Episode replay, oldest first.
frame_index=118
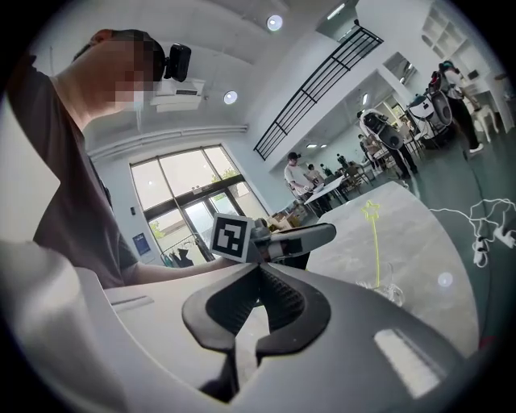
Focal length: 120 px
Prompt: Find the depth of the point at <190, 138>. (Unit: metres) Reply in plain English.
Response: Estimated at 3.63 metres.

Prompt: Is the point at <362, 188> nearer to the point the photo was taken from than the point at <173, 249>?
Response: no

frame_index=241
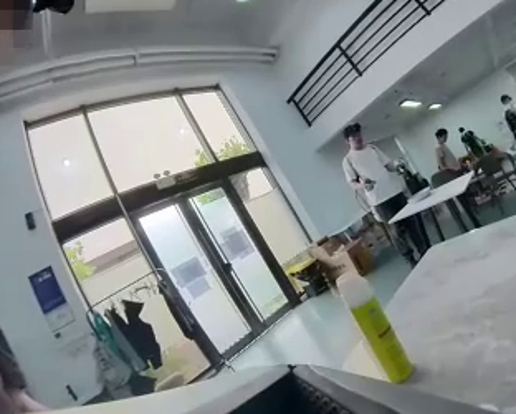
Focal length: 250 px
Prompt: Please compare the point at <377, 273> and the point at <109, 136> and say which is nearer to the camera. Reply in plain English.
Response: The point at <377, 273> is closest.

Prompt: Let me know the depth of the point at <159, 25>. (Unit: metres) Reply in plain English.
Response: Looks like 3.89 metres.

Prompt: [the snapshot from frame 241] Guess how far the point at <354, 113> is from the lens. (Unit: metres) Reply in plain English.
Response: 4.13 metres from the camera.

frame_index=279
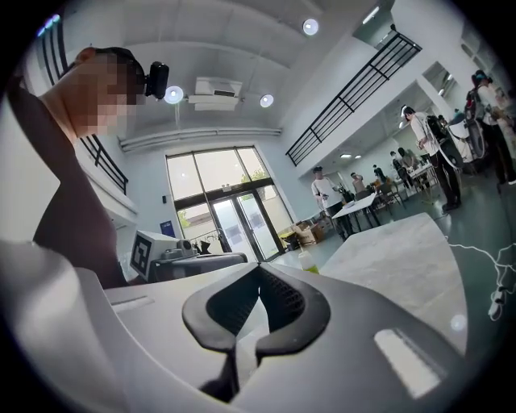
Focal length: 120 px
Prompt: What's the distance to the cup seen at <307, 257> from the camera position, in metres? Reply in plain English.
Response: About 0.42 metres.

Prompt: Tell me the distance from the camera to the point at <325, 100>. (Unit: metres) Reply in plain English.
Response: The point at <325, 100> sits about 3.01 metres away.

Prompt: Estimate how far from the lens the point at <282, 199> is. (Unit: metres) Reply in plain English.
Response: Close to 4.48 metres.

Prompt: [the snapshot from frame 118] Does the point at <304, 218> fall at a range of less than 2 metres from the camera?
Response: no

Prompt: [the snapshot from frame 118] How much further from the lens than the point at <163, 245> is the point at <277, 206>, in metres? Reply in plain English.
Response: Just about 2.08 metres.

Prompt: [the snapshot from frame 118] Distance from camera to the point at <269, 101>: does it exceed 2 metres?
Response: yes

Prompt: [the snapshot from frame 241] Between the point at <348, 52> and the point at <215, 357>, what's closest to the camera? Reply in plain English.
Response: That's the point at <215, 357>.

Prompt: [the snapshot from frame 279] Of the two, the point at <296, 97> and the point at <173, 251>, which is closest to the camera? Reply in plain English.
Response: Closer: the point at <173, 251>

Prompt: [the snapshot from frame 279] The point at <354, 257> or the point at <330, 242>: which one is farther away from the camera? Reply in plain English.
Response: The point at <330, 242> is deeper.

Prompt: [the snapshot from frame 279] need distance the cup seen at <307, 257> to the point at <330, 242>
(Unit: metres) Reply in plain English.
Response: It comes to 2.92 metres.

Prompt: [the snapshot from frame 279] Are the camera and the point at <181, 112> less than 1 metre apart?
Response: no

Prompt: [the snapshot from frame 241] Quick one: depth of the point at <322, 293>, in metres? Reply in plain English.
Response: Depth: 3.62 metres.

